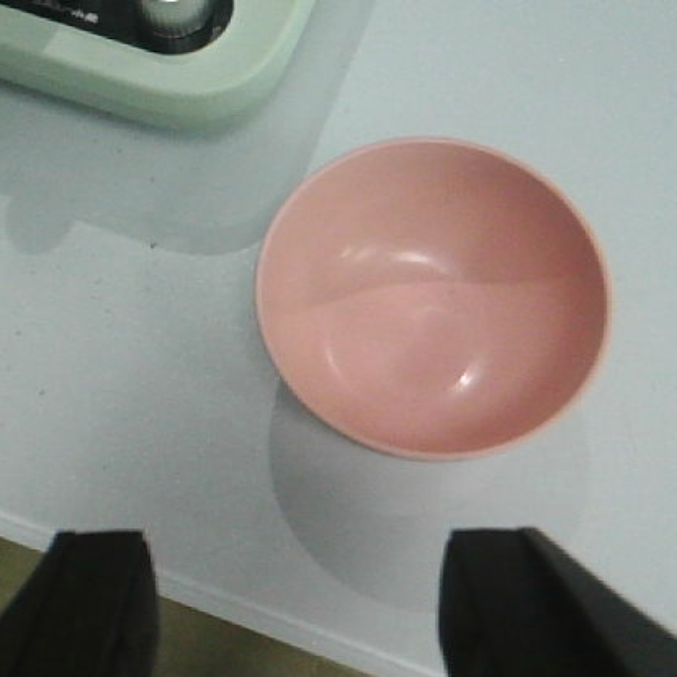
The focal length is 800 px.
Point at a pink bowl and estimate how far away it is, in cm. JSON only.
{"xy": [432, 282], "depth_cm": 36.1}
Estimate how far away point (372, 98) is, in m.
0.408
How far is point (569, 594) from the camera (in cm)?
9.1
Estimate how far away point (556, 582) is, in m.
0.095
